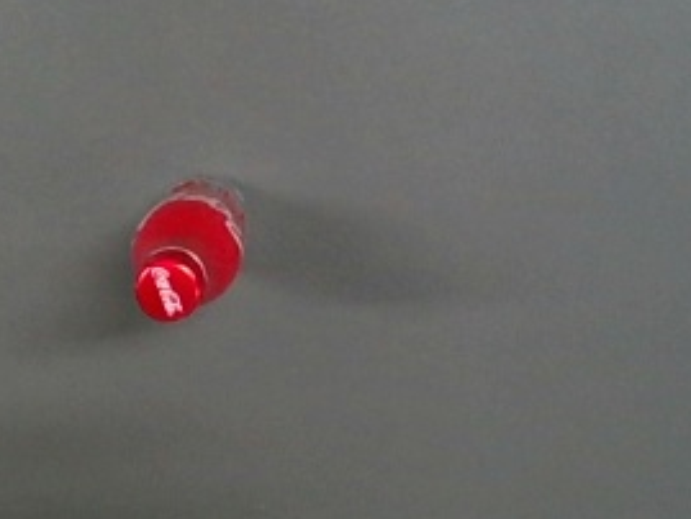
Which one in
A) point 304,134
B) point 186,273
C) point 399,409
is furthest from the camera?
point 399,409

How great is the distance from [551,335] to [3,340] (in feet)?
1.095

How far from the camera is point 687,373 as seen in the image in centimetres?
62.9

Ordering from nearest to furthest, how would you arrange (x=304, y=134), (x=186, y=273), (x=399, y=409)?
(x=186, y=273) → (x=304, y=134) → (x=399, y=409)

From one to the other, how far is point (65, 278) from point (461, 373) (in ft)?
0.813

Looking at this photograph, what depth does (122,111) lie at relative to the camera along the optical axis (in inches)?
22.38

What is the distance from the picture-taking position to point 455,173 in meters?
0.592

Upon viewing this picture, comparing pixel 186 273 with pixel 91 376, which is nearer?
pixel 186 273

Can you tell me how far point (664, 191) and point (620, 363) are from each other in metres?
0.109

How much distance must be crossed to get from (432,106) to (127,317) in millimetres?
221

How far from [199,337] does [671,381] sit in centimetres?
29.4

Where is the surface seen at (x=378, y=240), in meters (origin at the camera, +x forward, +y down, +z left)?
(0.596, -0.012, -0.019)

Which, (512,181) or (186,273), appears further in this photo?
(512,181)

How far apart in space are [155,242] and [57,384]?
0.194 meters

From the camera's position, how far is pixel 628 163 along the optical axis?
600 millimetres

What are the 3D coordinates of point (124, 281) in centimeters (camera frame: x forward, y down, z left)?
(58.8, 1.3, 13.3)

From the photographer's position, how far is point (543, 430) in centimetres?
62.9

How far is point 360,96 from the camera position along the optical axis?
22.77 inches

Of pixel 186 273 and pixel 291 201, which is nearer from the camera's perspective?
pixel 186 273

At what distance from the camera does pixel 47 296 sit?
587 mm

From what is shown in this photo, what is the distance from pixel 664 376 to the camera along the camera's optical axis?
0.628 metres

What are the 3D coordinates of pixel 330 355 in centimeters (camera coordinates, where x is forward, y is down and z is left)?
(60.8, 5.9, 1.0)

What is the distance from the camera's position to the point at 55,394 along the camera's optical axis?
59.9 cm
